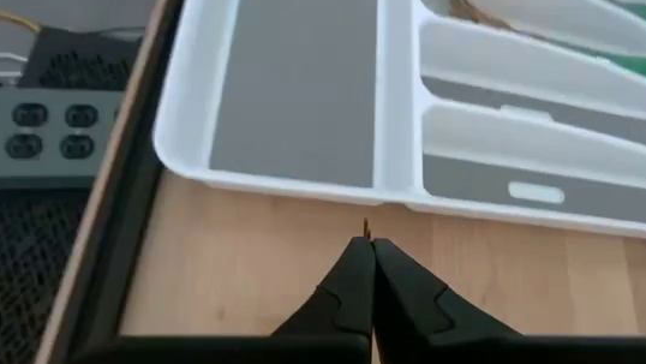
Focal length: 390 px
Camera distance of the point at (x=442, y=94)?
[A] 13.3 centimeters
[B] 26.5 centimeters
[B]

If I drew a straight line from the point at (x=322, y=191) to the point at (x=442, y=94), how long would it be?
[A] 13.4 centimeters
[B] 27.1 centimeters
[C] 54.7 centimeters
[A]

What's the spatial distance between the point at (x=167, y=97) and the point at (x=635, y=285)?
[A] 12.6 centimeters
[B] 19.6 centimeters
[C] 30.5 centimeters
[C]

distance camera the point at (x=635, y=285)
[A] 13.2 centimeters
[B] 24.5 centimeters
[B]

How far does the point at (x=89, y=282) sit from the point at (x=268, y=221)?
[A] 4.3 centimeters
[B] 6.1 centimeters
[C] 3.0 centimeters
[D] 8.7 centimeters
[D]

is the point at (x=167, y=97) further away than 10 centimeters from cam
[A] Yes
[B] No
[A]

